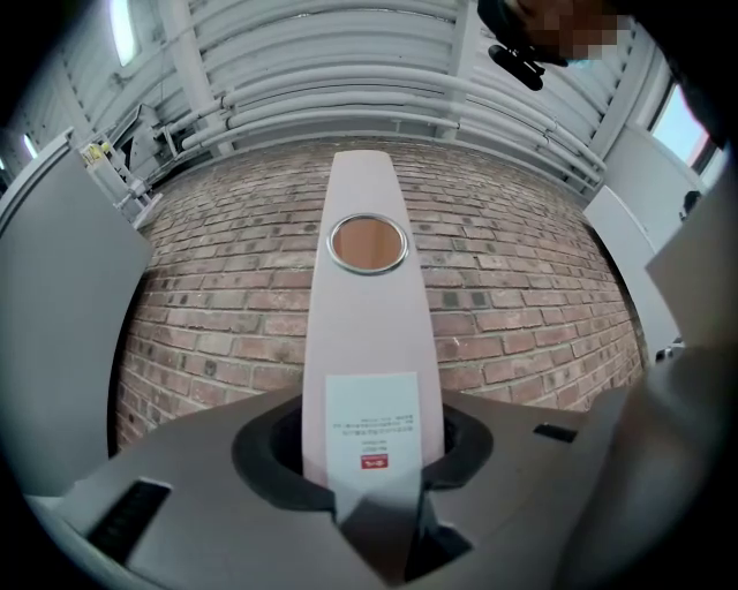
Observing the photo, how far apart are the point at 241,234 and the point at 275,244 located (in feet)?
0.53

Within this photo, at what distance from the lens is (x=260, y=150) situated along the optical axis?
902 mm

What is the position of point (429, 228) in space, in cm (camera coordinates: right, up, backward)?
(19.2, 20.4, -50.0)

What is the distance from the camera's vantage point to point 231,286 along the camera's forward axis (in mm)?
401

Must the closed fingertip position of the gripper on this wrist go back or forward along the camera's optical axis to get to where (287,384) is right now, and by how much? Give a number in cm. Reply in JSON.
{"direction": "forward", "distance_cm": 19.3}

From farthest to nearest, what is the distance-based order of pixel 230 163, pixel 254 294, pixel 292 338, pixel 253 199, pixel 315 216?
1. pixel 230 163
2. pixel 253 199
3. pixel 315 216
4. pixel 254 294
5. pixel 292 338

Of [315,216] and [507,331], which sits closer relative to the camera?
[507,331]

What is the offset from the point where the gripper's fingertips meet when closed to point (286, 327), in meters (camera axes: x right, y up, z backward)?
(-0.184, -0.019, -0.247)

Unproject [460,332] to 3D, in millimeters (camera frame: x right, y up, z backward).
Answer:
(208, -84, -356)

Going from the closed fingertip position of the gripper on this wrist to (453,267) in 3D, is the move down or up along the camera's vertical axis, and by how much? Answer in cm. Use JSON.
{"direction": "up", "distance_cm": 12.6}

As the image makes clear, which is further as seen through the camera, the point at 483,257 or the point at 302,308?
the point at 483,257

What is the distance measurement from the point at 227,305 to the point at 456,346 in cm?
55.5

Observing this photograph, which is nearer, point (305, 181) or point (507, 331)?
point (507, 331)

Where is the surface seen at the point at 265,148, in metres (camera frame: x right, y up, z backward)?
(-0.723, 1.049, -0.913)

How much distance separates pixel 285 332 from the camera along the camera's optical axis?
0.35 m

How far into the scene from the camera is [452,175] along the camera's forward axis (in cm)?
69.2

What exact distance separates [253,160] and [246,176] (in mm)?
261

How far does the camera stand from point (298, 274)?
16.47 inches

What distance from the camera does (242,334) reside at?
13.58 inches

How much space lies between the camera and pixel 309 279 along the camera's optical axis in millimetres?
412

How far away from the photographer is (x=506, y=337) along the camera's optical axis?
34.8 cm

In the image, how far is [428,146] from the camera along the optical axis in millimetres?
885

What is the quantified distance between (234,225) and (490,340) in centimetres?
85.7

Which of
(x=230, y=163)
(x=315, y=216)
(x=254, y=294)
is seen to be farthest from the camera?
(x=230, y=163)

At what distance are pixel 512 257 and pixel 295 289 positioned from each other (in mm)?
657

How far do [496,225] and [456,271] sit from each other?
1.074ft

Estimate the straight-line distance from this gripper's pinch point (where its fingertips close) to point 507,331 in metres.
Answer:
0.42
